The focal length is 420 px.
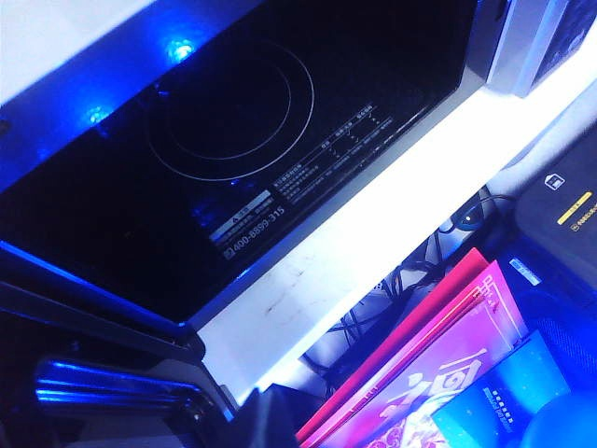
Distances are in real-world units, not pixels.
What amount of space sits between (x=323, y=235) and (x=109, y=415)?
0.241m

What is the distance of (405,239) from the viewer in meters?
0.383

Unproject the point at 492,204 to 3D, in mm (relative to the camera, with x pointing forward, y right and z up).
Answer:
(725, 316, 34)

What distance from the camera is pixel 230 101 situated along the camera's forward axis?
0.392m

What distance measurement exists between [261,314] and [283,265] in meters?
0.047

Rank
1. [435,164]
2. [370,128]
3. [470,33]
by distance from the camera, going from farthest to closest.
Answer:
[435,164]
[370,128]
[470,33]

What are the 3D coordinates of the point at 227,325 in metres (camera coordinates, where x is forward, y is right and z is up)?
(0.372, -0.070, -0.088)

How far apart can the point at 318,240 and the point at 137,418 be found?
22.0 centimetres

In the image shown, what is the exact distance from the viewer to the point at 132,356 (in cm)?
21.6

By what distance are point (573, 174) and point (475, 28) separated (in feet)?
1.335

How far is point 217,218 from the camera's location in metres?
0.344

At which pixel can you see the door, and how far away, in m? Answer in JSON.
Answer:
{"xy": [233, 140], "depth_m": 0.373}

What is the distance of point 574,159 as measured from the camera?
631mm

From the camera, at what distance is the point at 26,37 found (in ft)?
0.427

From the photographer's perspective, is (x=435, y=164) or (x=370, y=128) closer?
(x=370, y=128)

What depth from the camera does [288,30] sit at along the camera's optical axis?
414 millimetres

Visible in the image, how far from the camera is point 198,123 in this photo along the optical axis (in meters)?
0.387

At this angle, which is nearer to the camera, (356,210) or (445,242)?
(356,210)
